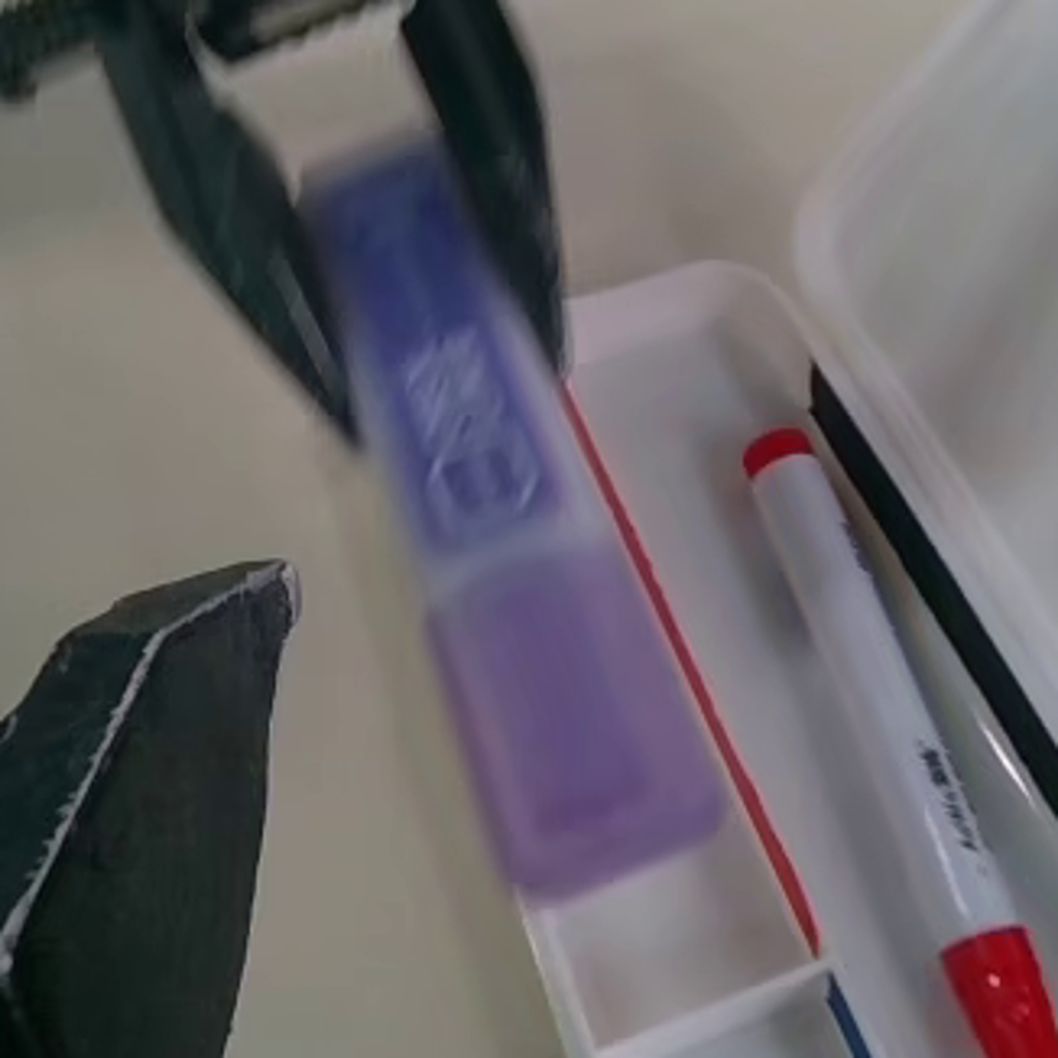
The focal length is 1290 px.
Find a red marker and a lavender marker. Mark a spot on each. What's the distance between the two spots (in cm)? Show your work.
Red marker: at (955, 881), depth ≈ 19.6 cm
Lavender marker: at (572, 712), depth ≈ 15.0 cm
Difference in the image plane ≈ 6.7 cm
Depth difference = 19.6 - 15.0 = 4.6 cm
Straight-line distance = sqrt(difference in the image plane^2 + depth difference^2) = sqrt(6.7^2 + 4.6^2) = 8.1 cm
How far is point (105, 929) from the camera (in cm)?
6.6
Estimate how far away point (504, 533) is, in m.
0.160
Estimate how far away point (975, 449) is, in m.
0.231
